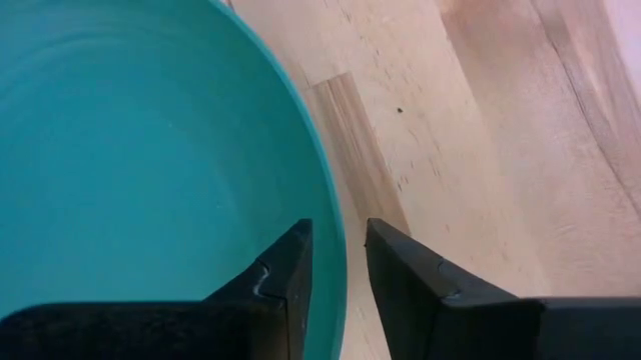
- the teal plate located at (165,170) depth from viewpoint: 6.0 in
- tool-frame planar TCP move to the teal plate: 3.3 in to the left, then 0.2 in up
